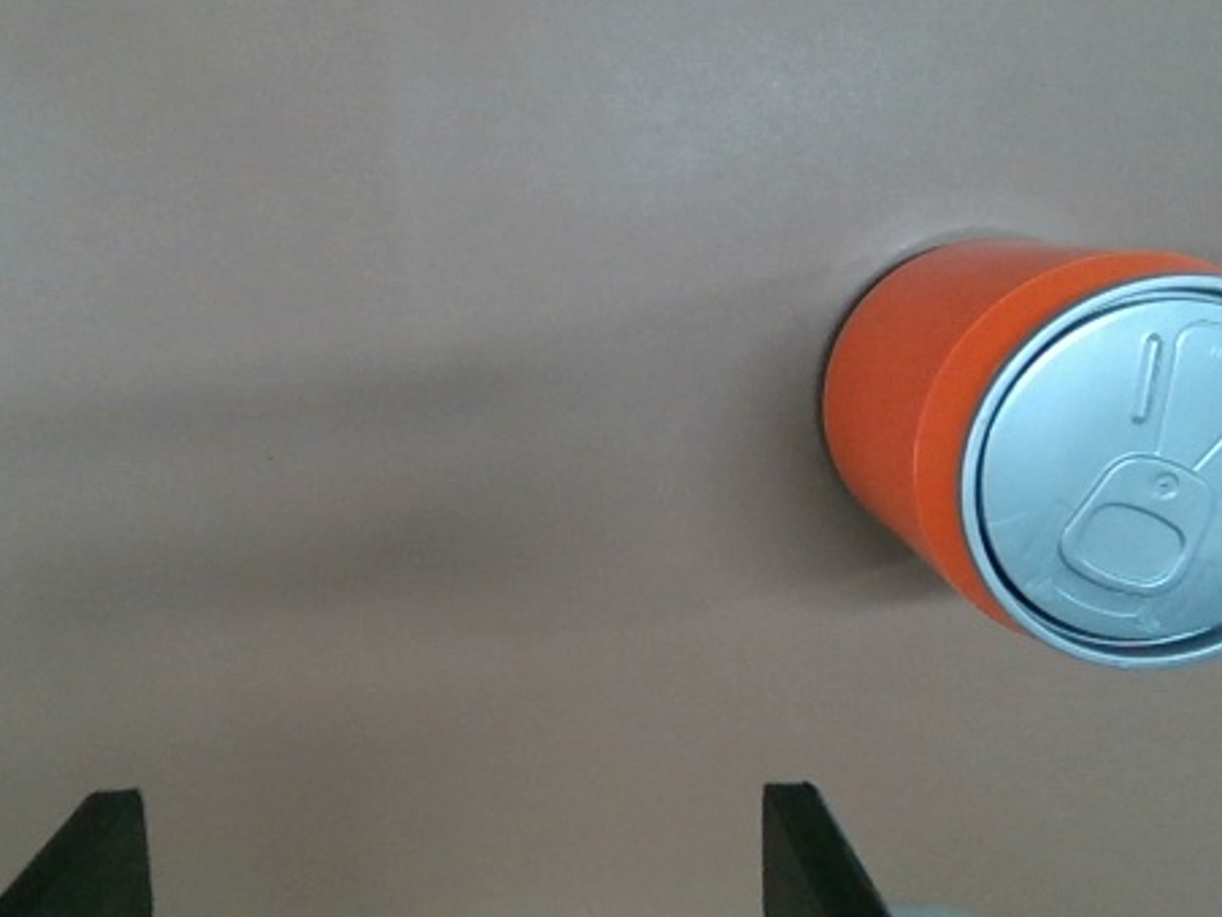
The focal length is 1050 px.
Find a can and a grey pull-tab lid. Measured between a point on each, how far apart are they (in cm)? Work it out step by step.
Can: at (1117, 442), depth ≈ 42.4 cm
Grey pull-tab lid: at (1171, 450), depth ≈ 42.3 cm
Offset across the image ≈ 2.2 cm
Depth offset = 42.4 - 42.3 = 0.1 cm
Distance = √(offset across the image² + depth offset²) = √(2.2² + 0.1²) = 2.2 cm
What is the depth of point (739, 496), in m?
0.639
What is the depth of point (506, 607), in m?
0.660
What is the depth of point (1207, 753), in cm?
66.0
